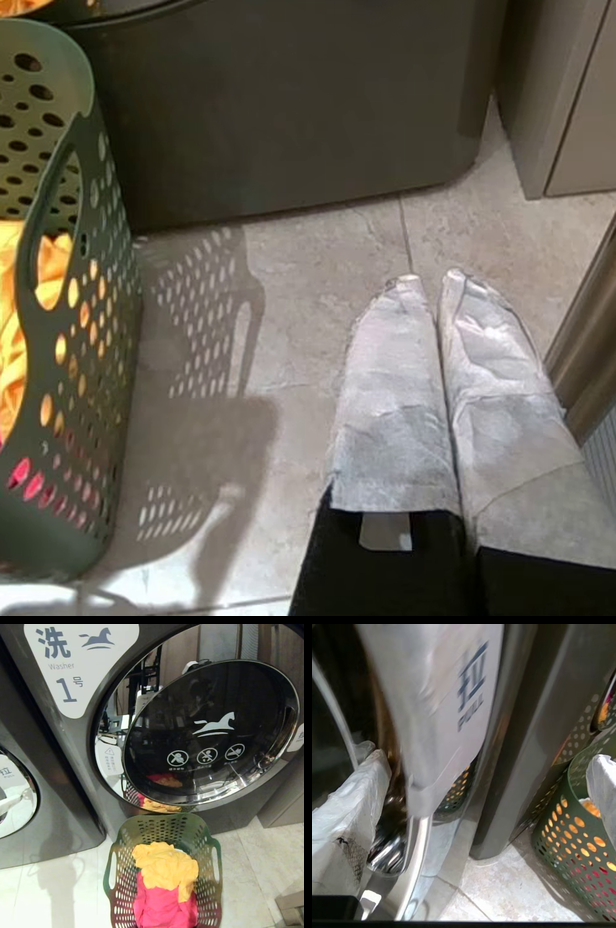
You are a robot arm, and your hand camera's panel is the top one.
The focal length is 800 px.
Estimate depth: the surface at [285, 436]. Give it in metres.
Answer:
Close to 0.743 m.
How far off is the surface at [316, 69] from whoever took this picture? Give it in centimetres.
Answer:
Close to 66.2 cm.
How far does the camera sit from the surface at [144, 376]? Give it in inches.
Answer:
About 30.6 in.
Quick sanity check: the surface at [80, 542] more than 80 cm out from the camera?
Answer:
no
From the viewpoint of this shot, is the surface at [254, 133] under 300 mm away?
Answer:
no
